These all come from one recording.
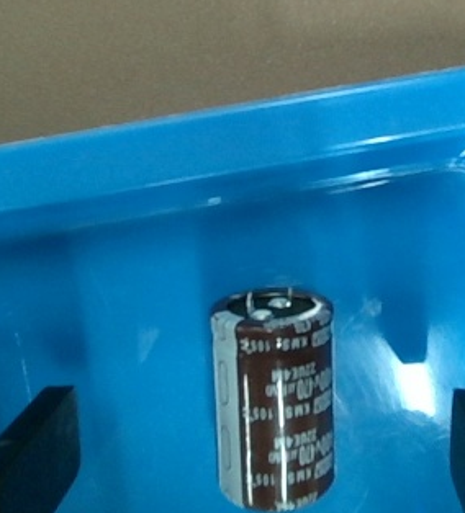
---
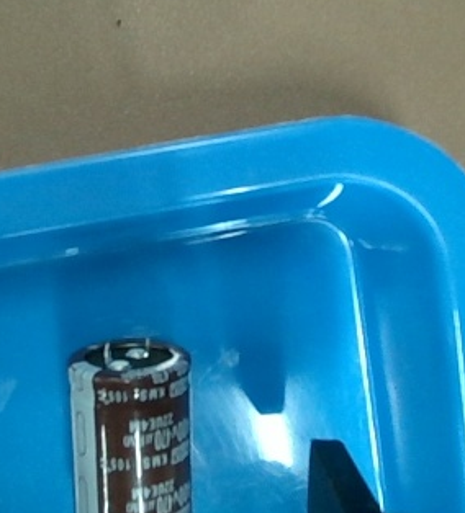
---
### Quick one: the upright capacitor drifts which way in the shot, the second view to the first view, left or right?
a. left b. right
b. right

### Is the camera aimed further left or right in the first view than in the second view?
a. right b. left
b. left

